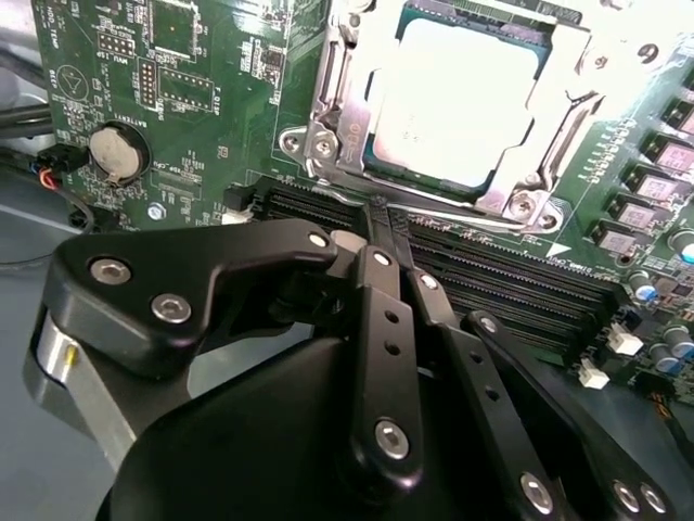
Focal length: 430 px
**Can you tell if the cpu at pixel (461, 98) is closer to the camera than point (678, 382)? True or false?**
true

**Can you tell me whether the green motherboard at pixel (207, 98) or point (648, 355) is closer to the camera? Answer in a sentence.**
Of the green motherboard at pixel (207, 98) and point (648, 355), the lower depth value goes to the green motherboard at pixel (207, 98).

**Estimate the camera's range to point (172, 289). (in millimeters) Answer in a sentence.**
Point (172, 289) appears at a camera distance of 75 mm.

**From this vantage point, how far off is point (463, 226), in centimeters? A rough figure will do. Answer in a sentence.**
From where the picture was taken, point (463, 226) is about 16 cm away.

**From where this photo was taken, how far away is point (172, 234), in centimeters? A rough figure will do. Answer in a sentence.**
Looking through the camera, point (172, 234) is about 9 cm away.

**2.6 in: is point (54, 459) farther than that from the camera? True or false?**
true

